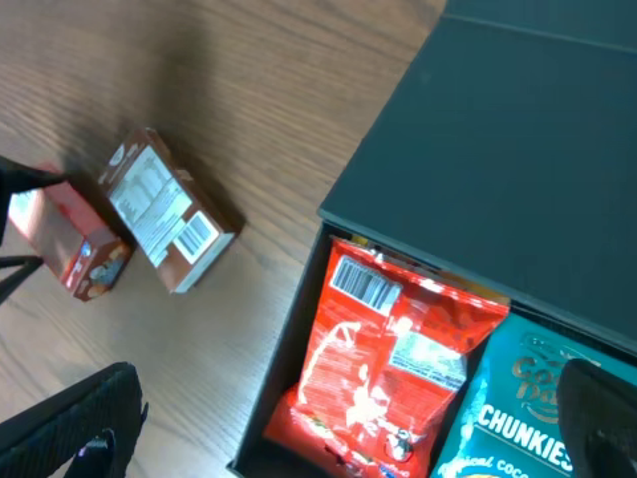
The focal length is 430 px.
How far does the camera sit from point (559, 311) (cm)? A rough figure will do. Point (559, 311) appears at a camera distance of 20 centimetres.
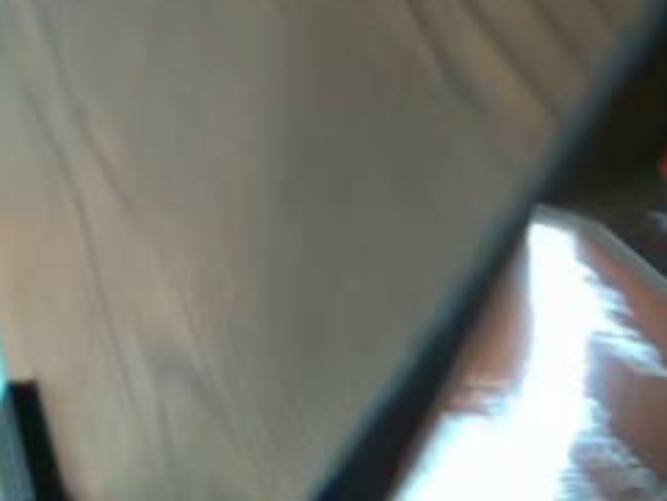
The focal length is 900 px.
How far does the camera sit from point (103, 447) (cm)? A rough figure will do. Point (103, 447) appears at a camera distance of 51 centimetres.
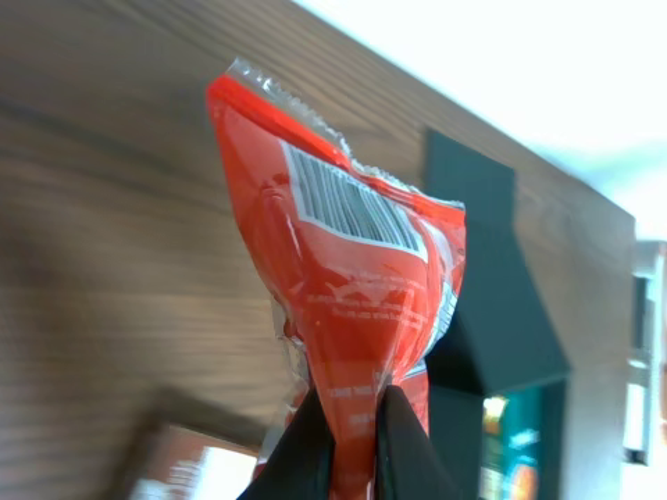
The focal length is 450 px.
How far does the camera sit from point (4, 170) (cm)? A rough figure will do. Point (4, 170) appears at a camera distance of 21 centimetres.
